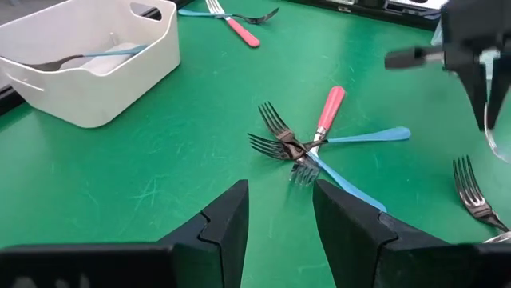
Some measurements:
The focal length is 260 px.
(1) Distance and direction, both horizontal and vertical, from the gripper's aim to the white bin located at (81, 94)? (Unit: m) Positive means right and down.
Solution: -0.195, -0.015
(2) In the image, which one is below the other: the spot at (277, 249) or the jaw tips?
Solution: the spot at (277, 249)
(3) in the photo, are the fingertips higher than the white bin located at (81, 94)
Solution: no
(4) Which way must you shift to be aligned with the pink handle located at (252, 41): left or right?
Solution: left
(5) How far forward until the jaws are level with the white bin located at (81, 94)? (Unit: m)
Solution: 0.171
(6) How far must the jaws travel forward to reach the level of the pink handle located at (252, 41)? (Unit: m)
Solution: 0.380
